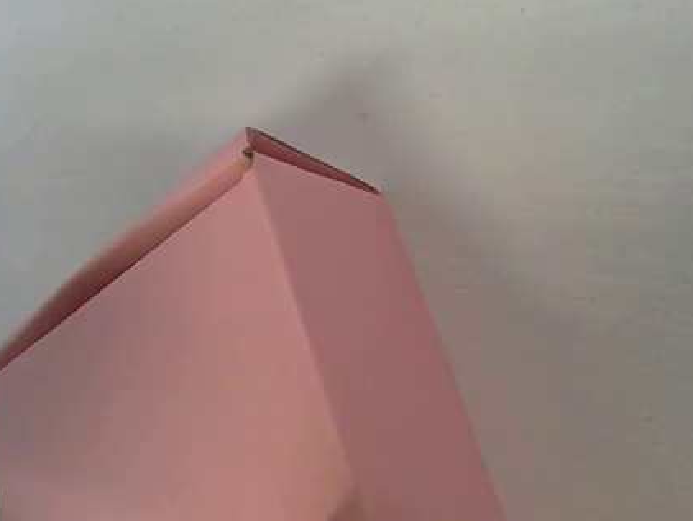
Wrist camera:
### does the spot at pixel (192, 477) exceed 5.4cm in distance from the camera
yes

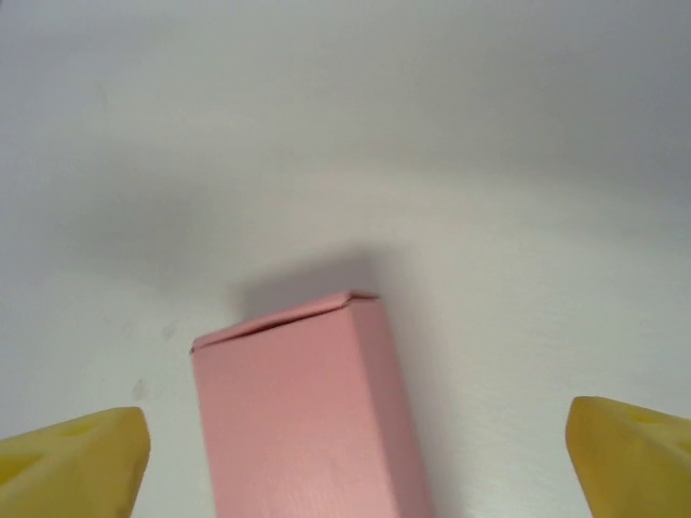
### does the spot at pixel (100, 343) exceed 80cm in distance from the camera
no

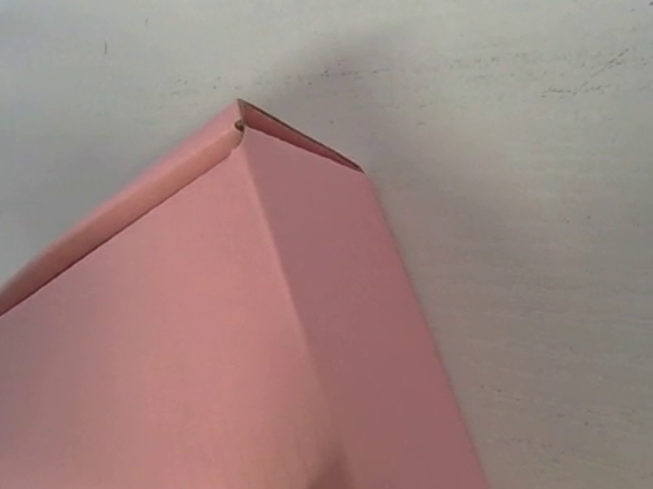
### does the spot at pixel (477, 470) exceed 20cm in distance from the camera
no

